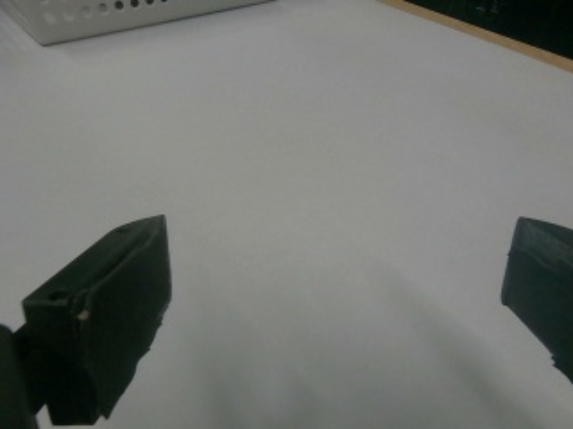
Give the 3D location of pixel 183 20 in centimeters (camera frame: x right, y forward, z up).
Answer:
(-10.4, 39.3, 19.6)

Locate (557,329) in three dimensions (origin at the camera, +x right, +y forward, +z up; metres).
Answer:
(0.053, 0.074, -0.022)

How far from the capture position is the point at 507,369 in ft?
0.50

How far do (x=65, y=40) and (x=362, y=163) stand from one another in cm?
29.1

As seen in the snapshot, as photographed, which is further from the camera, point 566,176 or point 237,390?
point 566,176

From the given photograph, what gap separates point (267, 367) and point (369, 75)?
0.26 metres

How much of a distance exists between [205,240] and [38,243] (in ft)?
0.26

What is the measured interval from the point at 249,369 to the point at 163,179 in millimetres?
123

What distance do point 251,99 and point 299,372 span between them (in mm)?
207

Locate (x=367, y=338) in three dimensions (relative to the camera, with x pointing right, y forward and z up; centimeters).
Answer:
(3.4, 16.1, -5.2)

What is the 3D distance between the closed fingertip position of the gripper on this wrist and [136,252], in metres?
0.06

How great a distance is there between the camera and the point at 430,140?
264 millimetres

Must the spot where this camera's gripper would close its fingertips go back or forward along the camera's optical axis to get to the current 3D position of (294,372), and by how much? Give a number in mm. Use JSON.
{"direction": "forward", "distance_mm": 39}

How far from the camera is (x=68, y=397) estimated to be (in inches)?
2.49

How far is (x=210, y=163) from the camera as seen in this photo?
238mm

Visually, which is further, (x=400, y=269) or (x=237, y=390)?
(x=400, y=269)

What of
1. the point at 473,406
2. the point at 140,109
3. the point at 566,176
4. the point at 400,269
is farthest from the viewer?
the point at 140,109

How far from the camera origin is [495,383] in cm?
15.0

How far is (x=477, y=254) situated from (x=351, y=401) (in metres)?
0.10

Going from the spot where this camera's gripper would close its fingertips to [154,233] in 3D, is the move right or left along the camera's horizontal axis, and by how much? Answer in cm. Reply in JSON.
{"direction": "left", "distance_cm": 3.8}

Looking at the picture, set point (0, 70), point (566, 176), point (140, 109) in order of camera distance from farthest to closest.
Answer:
point (0, 70), point (140, 109), point (566, 176)

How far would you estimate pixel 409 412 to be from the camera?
142 mm

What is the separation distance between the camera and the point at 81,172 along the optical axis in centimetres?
22.7

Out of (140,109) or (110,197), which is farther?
(140,109)

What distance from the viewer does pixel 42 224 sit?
199 millimetres

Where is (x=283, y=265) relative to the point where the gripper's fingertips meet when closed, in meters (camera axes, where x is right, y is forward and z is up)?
(-0.013, 0.074, -0.016)

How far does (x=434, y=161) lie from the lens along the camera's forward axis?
247 mm
